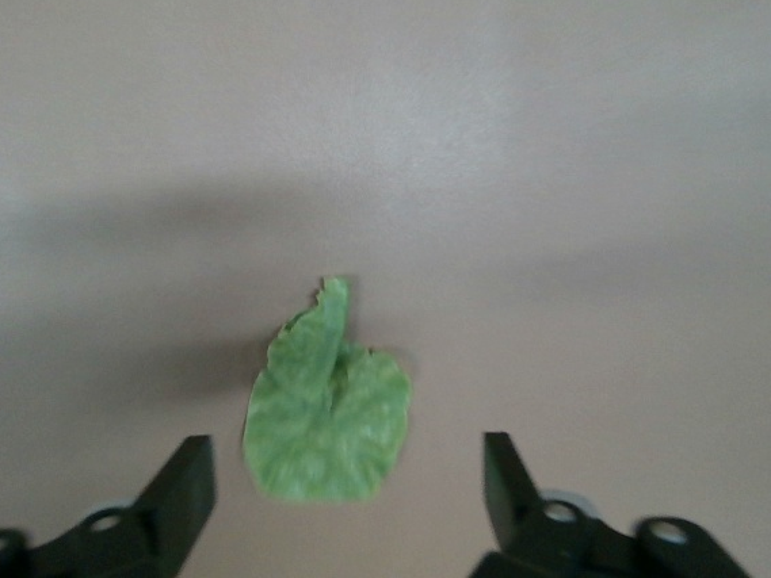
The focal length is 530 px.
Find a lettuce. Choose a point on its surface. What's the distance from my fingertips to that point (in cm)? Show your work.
Where the fingertips would meet: pixel (349, 446), depth ~ 16.4 cm
Lettuce: pixel (331, 398), depth ~ 33.6 cm
Forward = object depth - fingertip depth = 33.6 - 16.4 = 17.2 cm
Right of the fingertips ~ -2.3 cm
Down from the fingertips ~ 3.2 cm
Total distance = sqrt(forward**2 + right**2 + down**2) = sqrt(17.2**2 + (-2.3)**2 + 3.2**2) = 17.6 cm
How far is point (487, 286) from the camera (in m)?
0.340
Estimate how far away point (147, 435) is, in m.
0.325
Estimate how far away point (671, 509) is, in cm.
38.3
